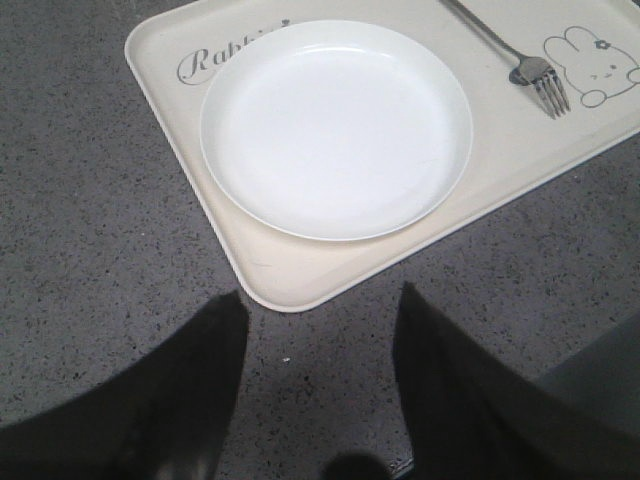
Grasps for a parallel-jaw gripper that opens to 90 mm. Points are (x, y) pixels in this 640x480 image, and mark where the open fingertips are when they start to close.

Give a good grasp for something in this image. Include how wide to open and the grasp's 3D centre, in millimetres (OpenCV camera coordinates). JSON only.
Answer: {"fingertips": [[523, 100], [550, 60]], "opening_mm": 49, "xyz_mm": [163, -104, 371]}

